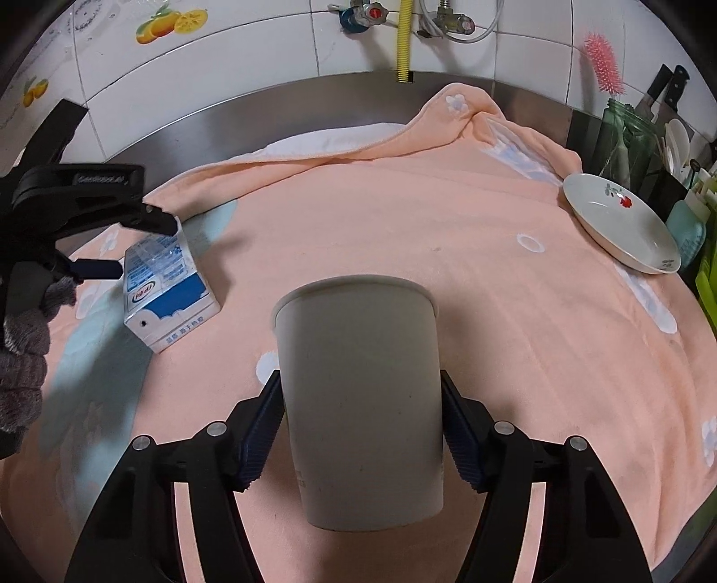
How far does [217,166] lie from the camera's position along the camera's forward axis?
27.6 cm

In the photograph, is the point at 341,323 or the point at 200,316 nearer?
the point at 341,323

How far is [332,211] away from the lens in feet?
0.803

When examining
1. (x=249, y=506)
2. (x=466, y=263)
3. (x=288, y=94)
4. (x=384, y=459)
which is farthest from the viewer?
(x=288, y=94)

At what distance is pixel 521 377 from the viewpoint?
133 millimetres

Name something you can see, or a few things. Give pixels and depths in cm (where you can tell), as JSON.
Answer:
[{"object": "glass jar", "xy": [628, 135]}, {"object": "bench", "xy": [516, 314], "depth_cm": 16.0}, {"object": "white plate", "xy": [619, 224]}, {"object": "grey paper cup", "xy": [359, 395], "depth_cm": 7.8}]

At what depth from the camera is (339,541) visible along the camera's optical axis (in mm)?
93

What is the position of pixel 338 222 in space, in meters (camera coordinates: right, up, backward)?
(-0.017, 0.072, -0.233)

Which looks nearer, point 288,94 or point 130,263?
point 130,263

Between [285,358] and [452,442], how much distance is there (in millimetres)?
67

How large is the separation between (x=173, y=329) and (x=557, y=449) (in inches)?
8.61

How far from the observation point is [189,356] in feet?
0.528

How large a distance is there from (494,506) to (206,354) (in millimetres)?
177

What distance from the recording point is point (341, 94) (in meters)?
0.292

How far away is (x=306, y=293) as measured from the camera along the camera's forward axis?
94mm

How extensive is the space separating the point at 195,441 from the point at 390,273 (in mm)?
157

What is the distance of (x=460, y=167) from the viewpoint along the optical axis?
0.293 meters

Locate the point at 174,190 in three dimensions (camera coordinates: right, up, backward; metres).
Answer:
(-0.234, 0.146, -0.272)
